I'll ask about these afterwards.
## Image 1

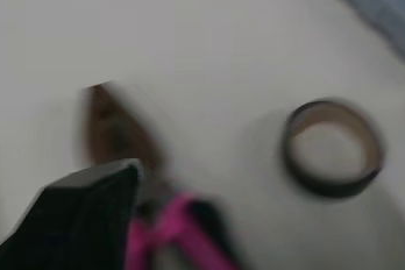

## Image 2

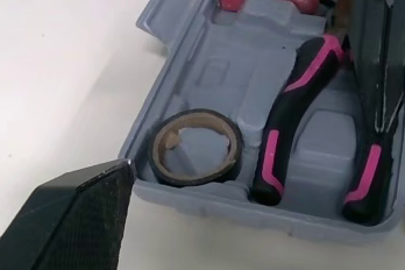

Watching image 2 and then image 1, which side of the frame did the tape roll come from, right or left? left
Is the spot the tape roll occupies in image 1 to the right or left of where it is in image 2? right
